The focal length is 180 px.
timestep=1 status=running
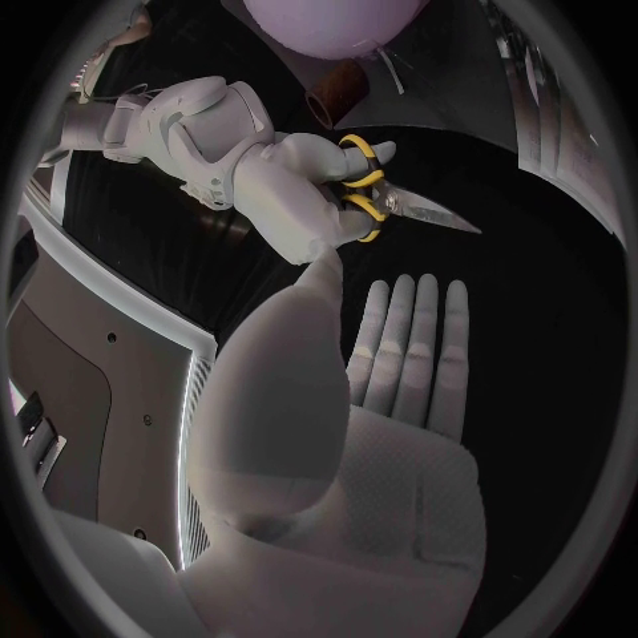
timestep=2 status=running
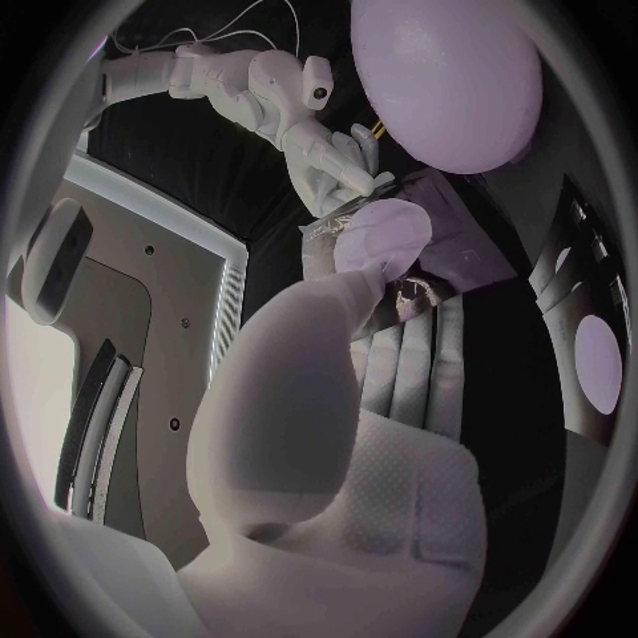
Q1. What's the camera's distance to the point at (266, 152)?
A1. Looks like 102.5cm.

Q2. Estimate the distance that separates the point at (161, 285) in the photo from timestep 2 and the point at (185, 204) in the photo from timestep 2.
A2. It's about 61.4cm.

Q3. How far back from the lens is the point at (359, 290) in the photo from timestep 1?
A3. That's 59.7cm.

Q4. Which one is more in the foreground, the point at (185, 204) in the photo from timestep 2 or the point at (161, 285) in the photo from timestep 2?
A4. The closer one is the point at (161, 285) in the photo from timestep 2.

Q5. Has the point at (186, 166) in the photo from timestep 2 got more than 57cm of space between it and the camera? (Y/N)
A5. Y

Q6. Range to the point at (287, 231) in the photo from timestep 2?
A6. Depth: 122.1cm.

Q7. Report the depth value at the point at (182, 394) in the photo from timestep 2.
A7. Approximately 102.9cm.

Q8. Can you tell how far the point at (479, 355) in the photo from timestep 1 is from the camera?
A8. Looks like 31.1cm.

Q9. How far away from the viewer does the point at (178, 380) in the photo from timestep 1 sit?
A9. 108.0cm.

